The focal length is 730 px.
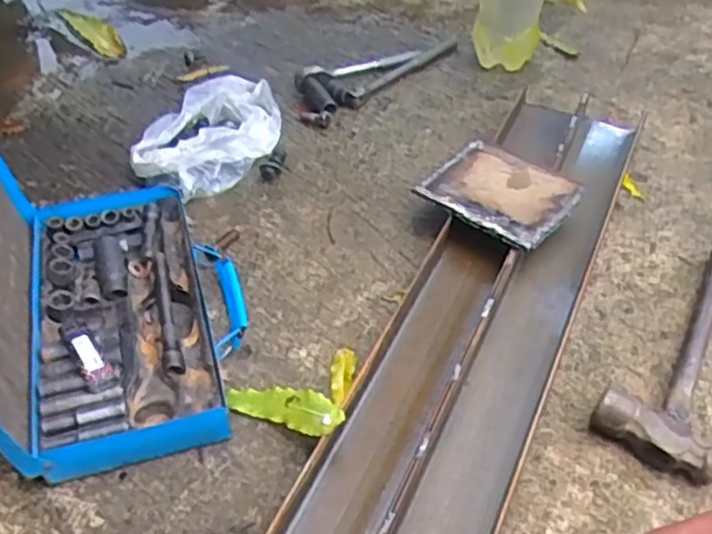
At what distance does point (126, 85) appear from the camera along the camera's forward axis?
97.3 cm

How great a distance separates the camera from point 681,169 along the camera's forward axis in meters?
0.824

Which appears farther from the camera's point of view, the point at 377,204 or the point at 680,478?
the point at 377,204

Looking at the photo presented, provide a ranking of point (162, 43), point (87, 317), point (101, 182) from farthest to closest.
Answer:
point (162, 43), point (101, 182), point (87, 317)

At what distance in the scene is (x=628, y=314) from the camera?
688 mm

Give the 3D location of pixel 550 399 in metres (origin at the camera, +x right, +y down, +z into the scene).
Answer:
(0.171, 0.117, 0.635)

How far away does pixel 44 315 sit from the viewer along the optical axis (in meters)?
0.659

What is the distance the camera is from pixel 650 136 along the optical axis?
864 mm

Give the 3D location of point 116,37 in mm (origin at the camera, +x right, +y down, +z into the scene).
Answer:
(-338, -326, 1044)

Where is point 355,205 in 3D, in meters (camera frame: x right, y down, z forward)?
(0.000, -0.067, 0.801)

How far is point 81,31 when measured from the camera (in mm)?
1063

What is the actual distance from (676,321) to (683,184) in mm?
199

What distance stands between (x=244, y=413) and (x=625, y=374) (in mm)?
339

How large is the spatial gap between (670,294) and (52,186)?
669 mm

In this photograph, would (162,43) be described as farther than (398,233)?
Yes

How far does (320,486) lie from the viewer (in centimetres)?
58.2

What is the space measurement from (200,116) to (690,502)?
26.10 inches

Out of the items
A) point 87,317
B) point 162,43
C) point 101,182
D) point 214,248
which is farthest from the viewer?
point 162,43

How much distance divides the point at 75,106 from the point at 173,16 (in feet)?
0.753

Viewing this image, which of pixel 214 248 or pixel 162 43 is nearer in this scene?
pixel 214 248

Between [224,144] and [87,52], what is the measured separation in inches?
13.41

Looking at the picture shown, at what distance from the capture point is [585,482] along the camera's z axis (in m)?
0.581

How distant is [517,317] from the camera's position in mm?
676
